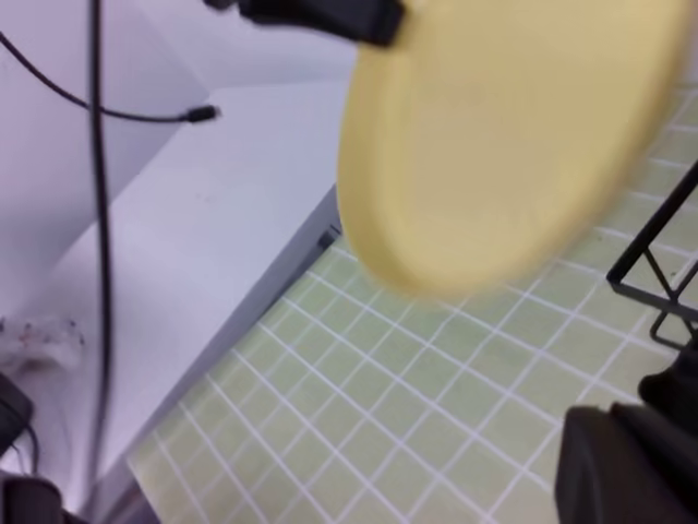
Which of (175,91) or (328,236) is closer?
(328,236)

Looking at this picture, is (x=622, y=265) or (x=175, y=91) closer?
(x=622, y=265)

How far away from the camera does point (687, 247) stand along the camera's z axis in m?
0.457

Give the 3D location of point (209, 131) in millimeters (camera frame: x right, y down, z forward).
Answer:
(-196, -231, 1025)

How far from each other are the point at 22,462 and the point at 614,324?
0.652 metres

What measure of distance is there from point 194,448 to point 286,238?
24.8cm

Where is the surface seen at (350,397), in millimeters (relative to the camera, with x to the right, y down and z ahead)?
(11, 94, 537)

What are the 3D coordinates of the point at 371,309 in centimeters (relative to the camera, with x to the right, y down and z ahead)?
(3.0, 2.5, 58.5)

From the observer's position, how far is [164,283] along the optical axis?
0.826 metres

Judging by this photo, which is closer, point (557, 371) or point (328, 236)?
point (557, 371)

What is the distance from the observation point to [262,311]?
684mm

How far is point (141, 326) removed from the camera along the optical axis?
794 mm

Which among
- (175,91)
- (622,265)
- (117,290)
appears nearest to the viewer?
(622,265)

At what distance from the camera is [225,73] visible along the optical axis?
3.511 ft

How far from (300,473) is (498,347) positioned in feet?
0.595

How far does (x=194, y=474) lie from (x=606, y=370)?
0.353 m

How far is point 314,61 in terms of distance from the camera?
89.7 cm

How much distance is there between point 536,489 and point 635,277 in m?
0.165

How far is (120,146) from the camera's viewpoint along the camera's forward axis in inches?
42.96

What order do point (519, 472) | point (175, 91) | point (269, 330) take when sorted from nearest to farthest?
point (519, 472)
point (269, 330)
point (175, 91)

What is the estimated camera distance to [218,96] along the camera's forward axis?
1.089m

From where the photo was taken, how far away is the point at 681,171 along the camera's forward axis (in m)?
0.498

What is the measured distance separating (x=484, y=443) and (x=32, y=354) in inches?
25.84
